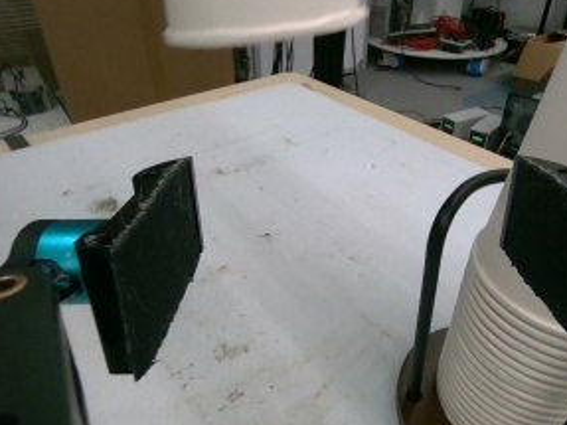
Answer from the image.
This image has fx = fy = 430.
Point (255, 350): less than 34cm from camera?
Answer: Yes.
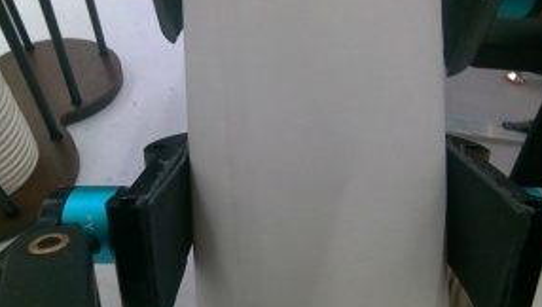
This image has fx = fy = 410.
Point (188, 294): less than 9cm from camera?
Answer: No.
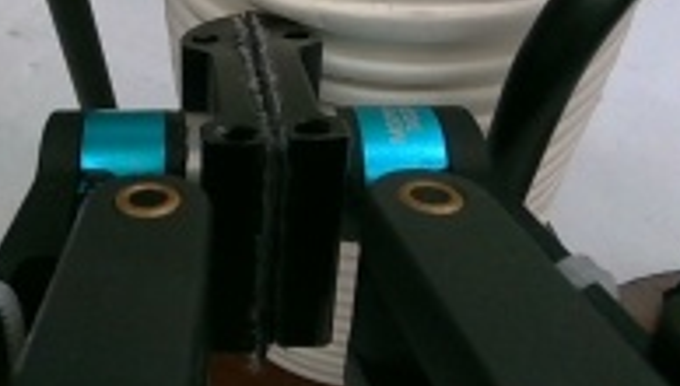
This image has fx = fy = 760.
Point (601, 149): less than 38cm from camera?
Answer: Yes.
